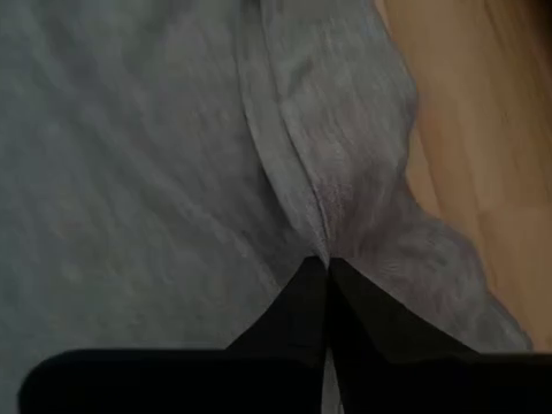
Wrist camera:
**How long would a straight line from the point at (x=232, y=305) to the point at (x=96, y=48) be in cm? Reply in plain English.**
roughly 10.5 cm

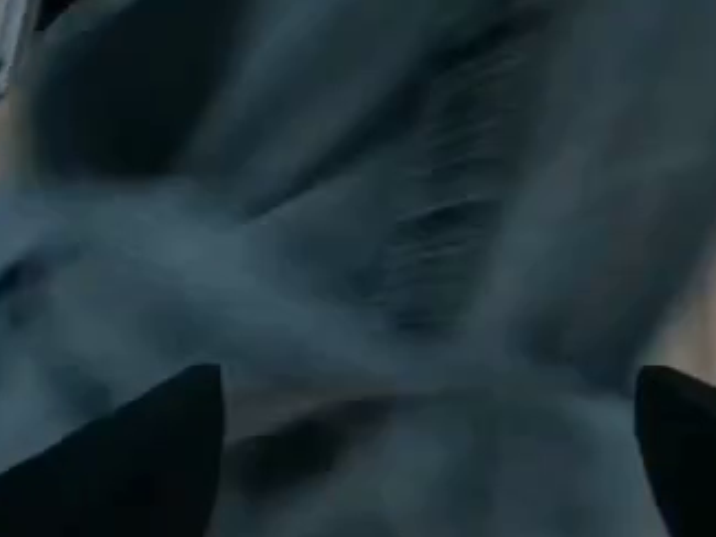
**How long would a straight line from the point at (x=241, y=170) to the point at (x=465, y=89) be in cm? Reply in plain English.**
roughly 3.9 cm

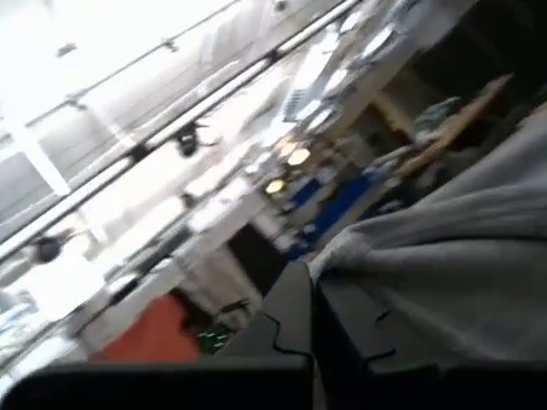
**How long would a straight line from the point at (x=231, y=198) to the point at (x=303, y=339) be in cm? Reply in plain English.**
roughly 447.6 cm

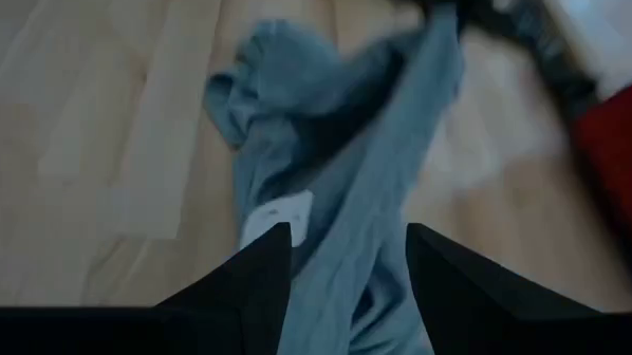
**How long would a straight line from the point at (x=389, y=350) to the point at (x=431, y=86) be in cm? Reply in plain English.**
roughly 14.8 cm

